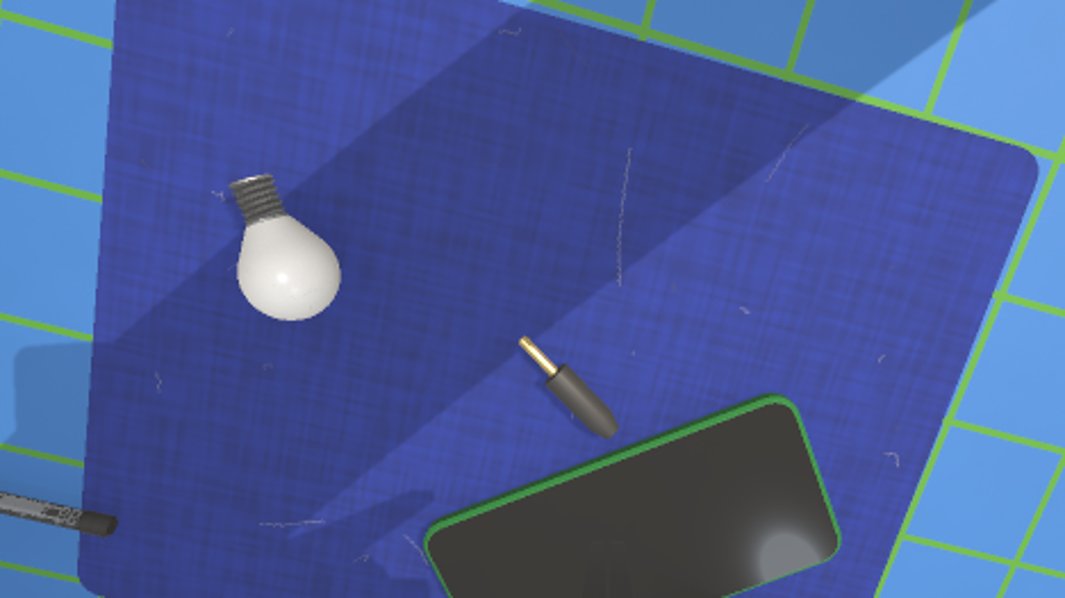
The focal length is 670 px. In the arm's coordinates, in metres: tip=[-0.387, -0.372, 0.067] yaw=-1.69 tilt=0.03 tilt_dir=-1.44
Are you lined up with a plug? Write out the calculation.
Plug: pixel (574, 392)
Spot straight below the gripper: (600, 403)
Gap right in the image ≈ -0.010 m
Gap up in the image ≈ 0.005 m
Image right, in the arm's axes = (cos(yaw), sin(yaw)) = (cos(-1.69), sin(-1.69)) = (-0.119, -0.993)
Image up, in the arm's axes = (-sin(yaw), cos(yaw)) = (0.993, -0.119)
Move = gap right · image right + gap up · image up = -0.010 · (-0.119, -0.993) + 0.005 · (0.993, -0.119) = (0.006, 0.009) m
Goal = tip + move = (-0.387, -0.372) + (0.006, 0.009) = (-0.381, -0.363) m
Length of the move = √(0.006² + 0.009²) = 0.011 m
Lined up (within 0.02 m)? 0.011 < 0.02, so yes
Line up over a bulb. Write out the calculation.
Bulb: pixel (281, 255)
Spot straight below the gripper: (600, 403)
Gap right in the image ≈ -0.102 m
Gap up in the image ≈ 0.055 m
Image right, in the arm's axes = (cos(yaw), sin(yaw)) = (cos(-1.69), sin(-1.69)) = (-0.119, -0.993)
Image up, in the arm's axes = (-sin(yaw), cos(yaw)) = (0.993, -0.119)
Move = gap right · image right + gap up · image up = -0.102 · (-0.119, -0.993) + 0.055 · (0.993, -0.119) = (0.067, 0.095) m
Goal = tip + move = (-0.387, -0.372) + (0.067, 0.095) = (-0.320, -0.277) m
Length of the move = √(0.067² + 0.095²) = 0.116 m
Already lined up (within 0.02 m)? 0.116 ≥ 0.02, so no
